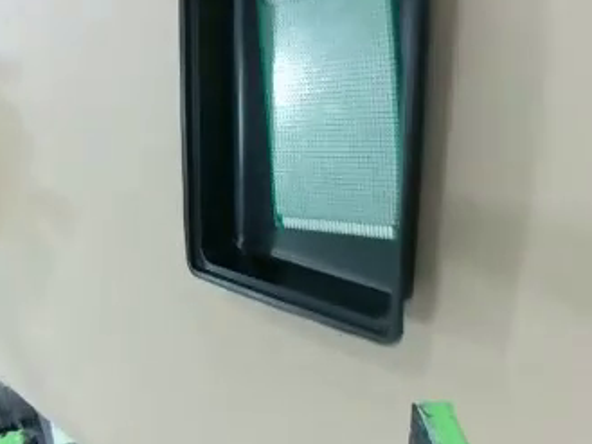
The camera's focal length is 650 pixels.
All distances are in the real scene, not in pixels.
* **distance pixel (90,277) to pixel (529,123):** 36.2 cm.
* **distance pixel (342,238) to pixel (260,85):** 8.9 cm.
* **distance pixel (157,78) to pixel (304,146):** 12.3 cm.
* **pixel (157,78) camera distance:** 38.6 cm.
